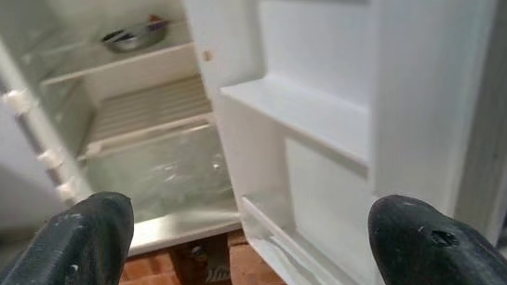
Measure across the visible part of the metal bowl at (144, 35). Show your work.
Physical span ≈ 13.3 cm
Edge pixels: (105, 45), (166, 30)
Span in the image = √((166 - 105)² + (45 - 30)²) = 63 px
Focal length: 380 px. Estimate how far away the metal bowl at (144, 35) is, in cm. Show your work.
Depth = focal length · physical span / span in the image = 380 · 13.3 / 63 = 80.2 cm
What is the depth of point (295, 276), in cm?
66.9
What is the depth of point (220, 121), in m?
0.613
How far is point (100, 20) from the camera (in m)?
0.901
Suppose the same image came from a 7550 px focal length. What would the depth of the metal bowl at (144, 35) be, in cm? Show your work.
Depth = focal length · physical span / span in the image = 7550 · 13.3 / 63 = 1593.9 cm
